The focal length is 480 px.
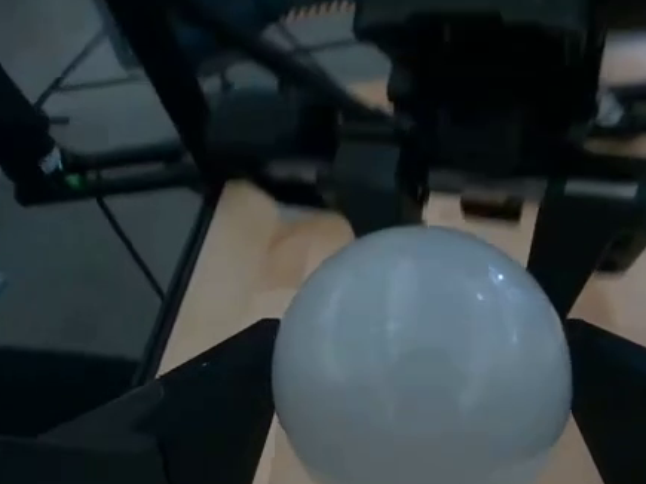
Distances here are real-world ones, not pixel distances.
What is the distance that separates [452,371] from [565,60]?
0.09m

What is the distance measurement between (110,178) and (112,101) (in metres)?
2.31

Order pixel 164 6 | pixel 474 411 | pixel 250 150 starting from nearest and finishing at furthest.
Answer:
pixel 474 411, pixel 250 150, pixel 164 6

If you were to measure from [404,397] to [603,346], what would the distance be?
0.04 metres

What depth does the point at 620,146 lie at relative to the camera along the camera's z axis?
46.8 centimetres

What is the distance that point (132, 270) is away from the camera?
53.0 centimetres

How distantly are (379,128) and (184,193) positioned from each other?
1.567 ft

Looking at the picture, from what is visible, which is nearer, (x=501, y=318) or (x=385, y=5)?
(x=501, y=318)

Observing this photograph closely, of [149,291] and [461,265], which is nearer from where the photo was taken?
[461,265]

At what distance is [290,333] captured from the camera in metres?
0.09

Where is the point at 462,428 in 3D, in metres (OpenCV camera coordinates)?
(0.023, 0.030, 0.076)

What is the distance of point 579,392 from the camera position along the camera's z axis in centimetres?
9.2

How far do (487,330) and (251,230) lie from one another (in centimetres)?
45.6

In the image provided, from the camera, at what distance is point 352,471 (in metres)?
0.08

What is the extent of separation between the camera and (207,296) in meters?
0.47

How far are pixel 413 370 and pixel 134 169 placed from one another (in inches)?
24.83

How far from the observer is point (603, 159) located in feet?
0.44

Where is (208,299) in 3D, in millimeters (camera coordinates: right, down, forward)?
(-107, 54, 470)

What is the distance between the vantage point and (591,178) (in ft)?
0.44

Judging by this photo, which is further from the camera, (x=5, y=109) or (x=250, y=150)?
(x=5, y=109)

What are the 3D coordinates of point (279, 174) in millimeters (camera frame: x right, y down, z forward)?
(-15, -25, 180)

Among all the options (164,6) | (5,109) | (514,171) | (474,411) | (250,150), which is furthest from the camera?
(5,109)

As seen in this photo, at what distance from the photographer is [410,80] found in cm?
15.1
